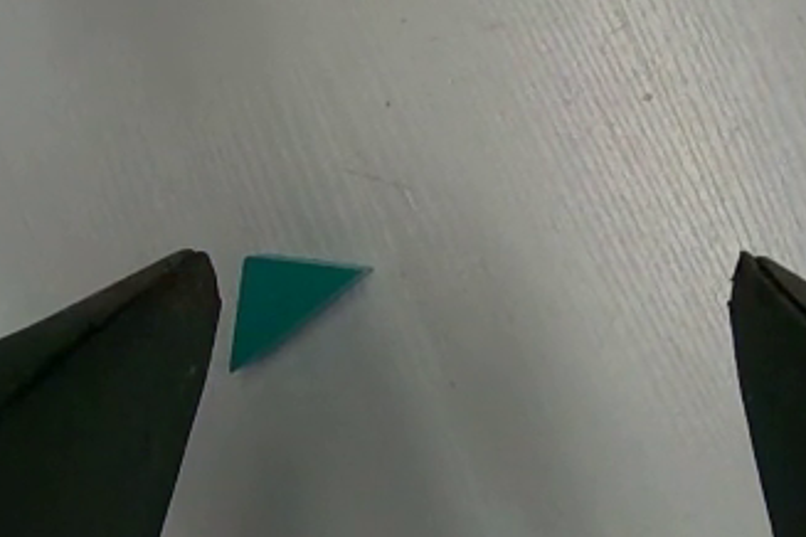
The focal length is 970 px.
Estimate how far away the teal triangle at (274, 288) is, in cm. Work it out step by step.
True size: about 2.6 cm
Edges: (249, 257), (304, 324)
Size in the image = sqrt((304 - 249)^2 + (324 - 257)^2) = 87 px
Distance from the camera = focal length * true size / size in the image = 970 * 2.6 / 87 = 29.0 cm
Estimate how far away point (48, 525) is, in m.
0.097
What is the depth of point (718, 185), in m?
0.310
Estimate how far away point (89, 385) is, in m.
0.106
